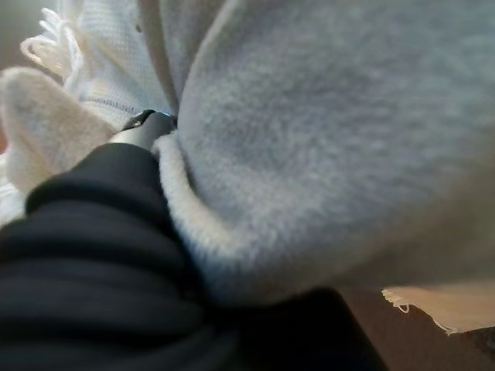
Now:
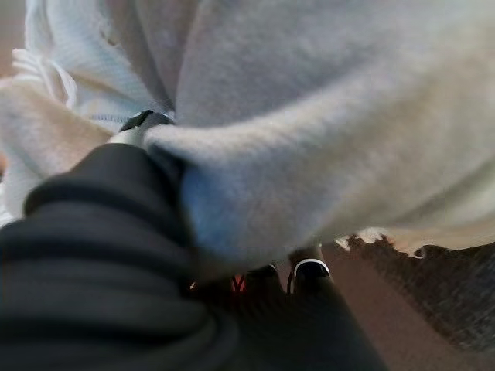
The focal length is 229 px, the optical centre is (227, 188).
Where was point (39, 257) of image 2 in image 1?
on the gripper
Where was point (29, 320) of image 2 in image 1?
on the gripper
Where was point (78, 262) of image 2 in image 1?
on the gripper
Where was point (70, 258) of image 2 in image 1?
on the gripper
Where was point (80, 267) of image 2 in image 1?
on the gripper
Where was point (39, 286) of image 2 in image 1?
on the gripper
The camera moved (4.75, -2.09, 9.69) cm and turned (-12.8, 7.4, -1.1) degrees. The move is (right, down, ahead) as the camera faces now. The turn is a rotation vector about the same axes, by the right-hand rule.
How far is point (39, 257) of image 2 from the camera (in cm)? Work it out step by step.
In image 1: it moves with the camera, so can't triangulate
Estimated depth ≈ 4.5 cm
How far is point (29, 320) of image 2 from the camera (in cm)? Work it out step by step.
In image 1: it moves with the camera, so can't triangulate
Estimated depth ≈ 3.9 cm
